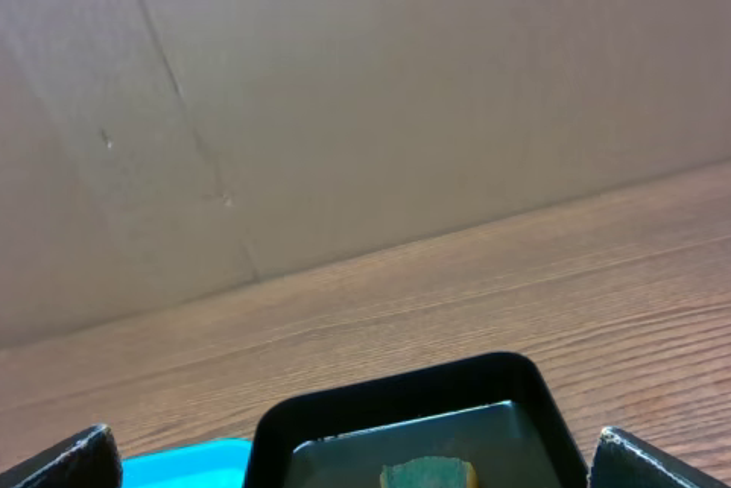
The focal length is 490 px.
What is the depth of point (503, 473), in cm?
28.9
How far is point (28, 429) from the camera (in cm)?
49.3
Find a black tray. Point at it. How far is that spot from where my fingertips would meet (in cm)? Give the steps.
Where the fingertips would meet: pixel (351, 453), depth ≈ 9.5 cm
Black tray: pixel (467, 409), depth ≈ 33.9 cm
Ahead = object depth - fingertip depth = 33.9 - 9.5 = 24.4 cm
Right of the fingertips ≈ 7.9 cm
Down from the fingertips ≈ 6.0 cm
Distance = √(ahead² + right² + down²) = √(24.4² + 7.9² + 6.0²) = 26.3 cm
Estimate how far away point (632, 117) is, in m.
0.57
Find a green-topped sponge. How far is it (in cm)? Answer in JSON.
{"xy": [429, 487], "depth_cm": 15.1}
